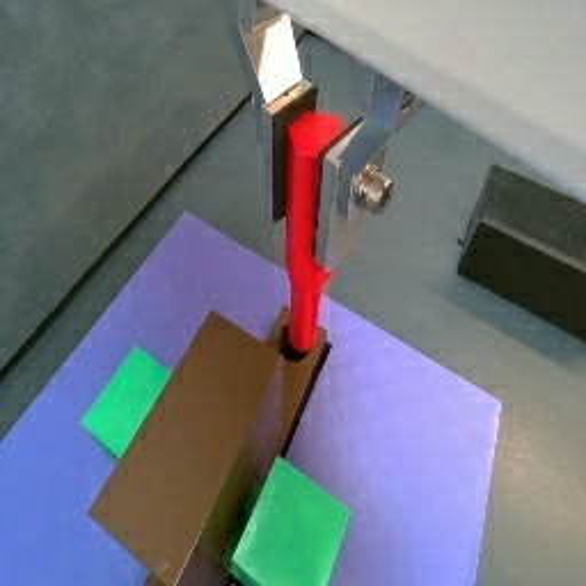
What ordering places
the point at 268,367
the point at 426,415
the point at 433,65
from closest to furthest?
the point at 433,65 → the point at 268,367 → the point at 426,415

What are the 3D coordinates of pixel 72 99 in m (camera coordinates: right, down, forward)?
(-0.180, -0.124, 0.298)

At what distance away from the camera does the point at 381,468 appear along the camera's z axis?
185mm

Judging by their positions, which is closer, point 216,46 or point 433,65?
point 433,65

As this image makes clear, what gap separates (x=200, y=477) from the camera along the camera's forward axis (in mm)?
104

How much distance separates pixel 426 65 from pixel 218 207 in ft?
0.982

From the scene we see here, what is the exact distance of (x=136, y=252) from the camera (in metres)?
0.317

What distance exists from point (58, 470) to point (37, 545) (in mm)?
26

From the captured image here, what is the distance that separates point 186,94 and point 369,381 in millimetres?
296

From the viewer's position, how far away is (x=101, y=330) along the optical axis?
21.8cm

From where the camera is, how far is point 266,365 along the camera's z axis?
4.78 inches

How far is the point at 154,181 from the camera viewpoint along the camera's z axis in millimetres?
343

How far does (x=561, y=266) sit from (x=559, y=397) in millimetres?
74

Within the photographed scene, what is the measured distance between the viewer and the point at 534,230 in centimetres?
32.8

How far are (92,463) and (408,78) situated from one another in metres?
0.192

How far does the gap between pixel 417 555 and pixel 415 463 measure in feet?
0.108

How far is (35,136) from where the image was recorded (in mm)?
280

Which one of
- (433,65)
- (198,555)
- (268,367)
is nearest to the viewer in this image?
(433,65)

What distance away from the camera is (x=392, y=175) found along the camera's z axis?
0.380 metres

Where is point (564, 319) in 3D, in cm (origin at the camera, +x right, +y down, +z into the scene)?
(22.6, 1.4, 28.8)

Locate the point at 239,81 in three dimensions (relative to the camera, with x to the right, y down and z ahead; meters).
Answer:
(-0.055, -0.189, 0.418)
